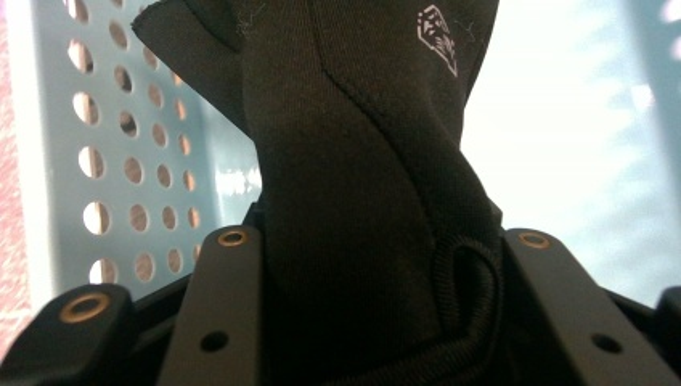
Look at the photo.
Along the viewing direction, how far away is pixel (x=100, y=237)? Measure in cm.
9.5
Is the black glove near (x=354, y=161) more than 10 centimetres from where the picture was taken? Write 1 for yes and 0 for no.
0
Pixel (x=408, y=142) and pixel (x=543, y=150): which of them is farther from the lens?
pixel (x=543, y=150)
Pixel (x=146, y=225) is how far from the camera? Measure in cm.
11.3
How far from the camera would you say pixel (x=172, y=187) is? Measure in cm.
12.8
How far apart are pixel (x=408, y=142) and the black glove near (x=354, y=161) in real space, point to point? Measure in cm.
1.1
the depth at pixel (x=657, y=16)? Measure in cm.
14.5
